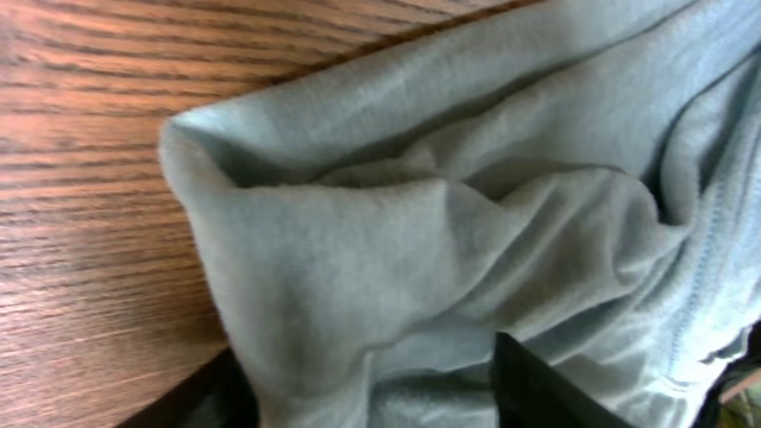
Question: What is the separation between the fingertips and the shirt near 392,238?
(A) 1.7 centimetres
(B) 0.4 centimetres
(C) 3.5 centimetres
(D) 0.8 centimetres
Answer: (C)

